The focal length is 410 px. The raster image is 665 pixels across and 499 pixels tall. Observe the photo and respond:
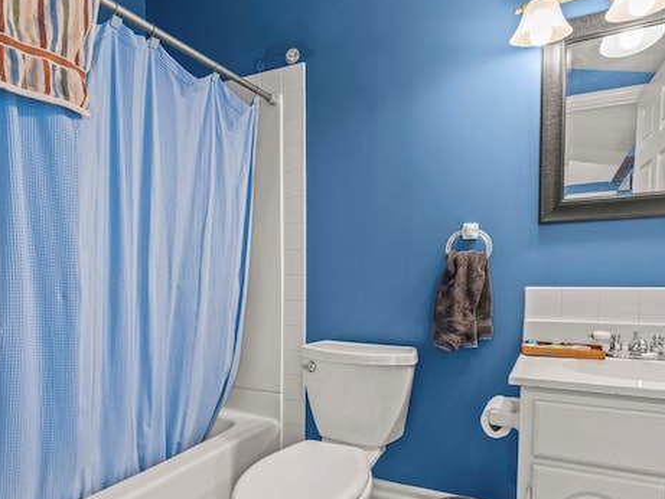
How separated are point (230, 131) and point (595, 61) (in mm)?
1304

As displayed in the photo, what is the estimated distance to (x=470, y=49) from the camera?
1.47 metres

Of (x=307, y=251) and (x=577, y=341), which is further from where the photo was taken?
(x=307, y=251)

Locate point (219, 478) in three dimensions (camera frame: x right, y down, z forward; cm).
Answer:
(-38, 78, 140)

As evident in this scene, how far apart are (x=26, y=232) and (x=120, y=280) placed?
0.91 ft

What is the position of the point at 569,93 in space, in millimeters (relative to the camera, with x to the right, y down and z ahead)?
(775, -509, 1331)

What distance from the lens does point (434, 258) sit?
1.51 m

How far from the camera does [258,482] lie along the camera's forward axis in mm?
1201

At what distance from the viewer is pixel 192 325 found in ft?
4.87

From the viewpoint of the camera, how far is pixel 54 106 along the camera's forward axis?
3.53ft

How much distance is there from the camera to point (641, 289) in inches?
47.9

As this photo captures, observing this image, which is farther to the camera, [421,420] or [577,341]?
[421,420]

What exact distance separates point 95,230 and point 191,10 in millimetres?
1446

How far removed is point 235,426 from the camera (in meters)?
1.62

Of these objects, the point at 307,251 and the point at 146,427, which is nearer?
the point at 146,427

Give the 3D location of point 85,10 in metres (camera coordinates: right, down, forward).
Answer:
(-0.63, -0.61, 1.13)

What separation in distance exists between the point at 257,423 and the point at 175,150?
1.09 metres

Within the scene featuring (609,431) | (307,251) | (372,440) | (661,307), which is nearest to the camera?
(609,431)

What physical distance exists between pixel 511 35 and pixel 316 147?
0.82 m

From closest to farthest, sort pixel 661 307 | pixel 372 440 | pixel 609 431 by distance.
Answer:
pixel 609 431
pixel 661 307
pixel 372 440

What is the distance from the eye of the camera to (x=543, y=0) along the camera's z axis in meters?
1.22

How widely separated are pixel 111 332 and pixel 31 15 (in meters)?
0.82

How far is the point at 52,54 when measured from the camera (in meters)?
1.06
